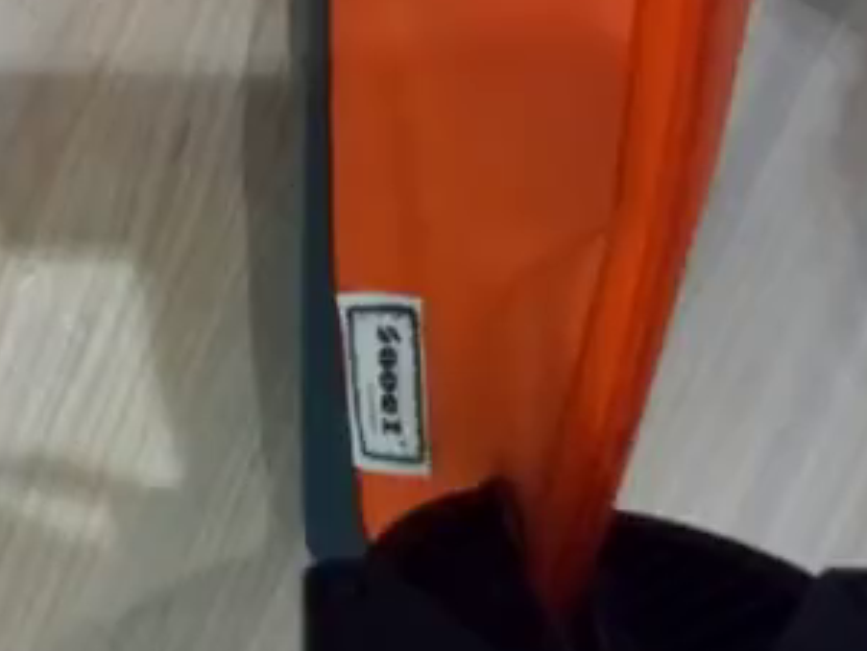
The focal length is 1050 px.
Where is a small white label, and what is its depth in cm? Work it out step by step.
Location: (378, 381)
Edge pixels: (379, 293), (389, 471)
Size in the image = √((389 − 379)² + (471 − 293)²) = 178 px
True size ≈ 3.5 cm
Depth = focal length × true size / size in the image = 1050 × 3.5 / 178 = 20.6 cm
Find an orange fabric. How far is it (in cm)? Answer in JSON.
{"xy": [482, 223], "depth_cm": 18.8}
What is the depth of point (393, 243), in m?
0.201
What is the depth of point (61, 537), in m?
0.254
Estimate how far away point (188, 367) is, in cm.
25.2
